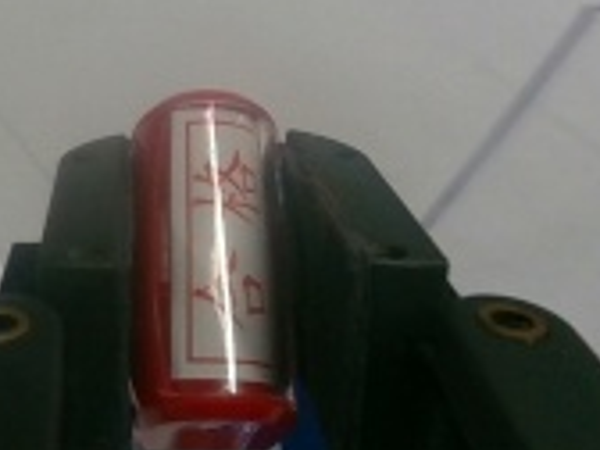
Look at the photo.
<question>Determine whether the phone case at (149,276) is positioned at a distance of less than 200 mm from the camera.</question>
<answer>no phone case visible</answer>
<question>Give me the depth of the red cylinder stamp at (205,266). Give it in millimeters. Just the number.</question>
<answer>93</answer>
